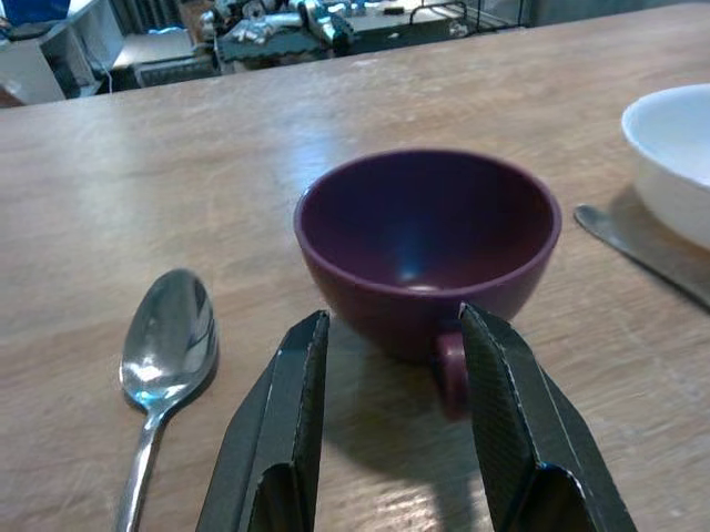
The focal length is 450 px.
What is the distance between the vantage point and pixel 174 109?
46.8cm

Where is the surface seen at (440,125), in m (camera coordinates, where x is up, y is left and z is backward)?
(0.118, -0.072, -0.384)

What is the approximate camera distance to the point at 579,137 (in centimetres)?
34.7

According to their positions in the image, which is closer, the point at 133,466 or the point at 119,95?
the point at 133,466

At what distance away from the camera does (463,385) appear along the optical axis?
12.2cm

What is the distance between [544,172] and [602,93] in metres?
0.173

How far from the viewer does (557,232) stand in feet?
0.493

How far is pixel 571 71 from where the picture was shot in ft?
1.541

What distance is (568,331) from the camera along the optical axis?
7.77 inches

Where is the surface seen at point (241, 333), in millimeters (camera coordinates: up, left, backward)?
(-33, 55, -214)

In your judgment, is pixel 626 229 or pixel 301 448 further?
pixel 626 229

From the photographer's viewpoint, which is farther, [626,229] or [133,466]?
[626,229]

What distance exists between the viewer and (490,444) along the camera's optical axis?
8.3cm

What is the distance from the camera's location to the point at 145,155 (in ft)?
1.256

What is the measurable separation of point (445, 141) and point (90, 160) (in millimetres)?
302

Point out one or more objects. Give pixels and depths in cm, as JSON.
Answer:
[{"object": "spoon", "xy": [164, 360], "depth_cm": 18.6}, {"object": "purple cup", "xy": [427, 249], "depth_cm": 21.2}]

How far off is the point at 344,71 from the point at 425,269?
39.2 cm

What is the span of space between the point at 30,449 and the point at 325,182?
0.156 meters
